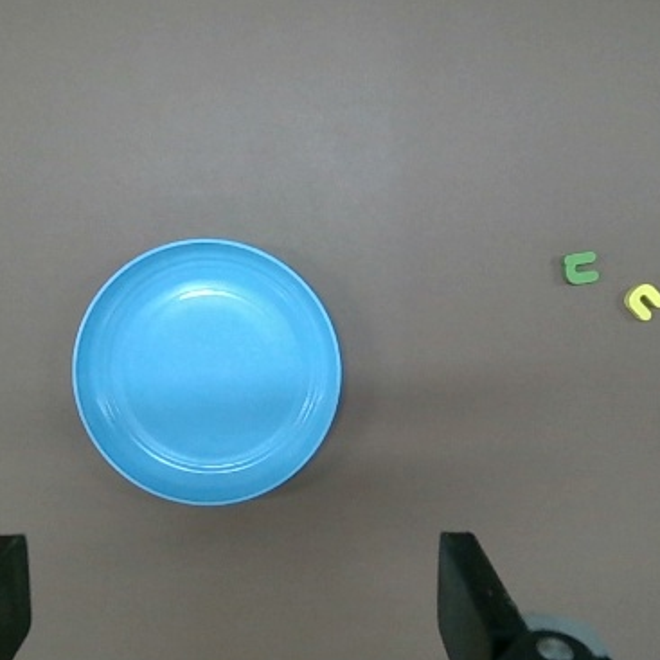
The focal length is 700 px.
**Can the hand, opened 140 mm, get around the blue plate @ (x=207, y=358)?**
No.

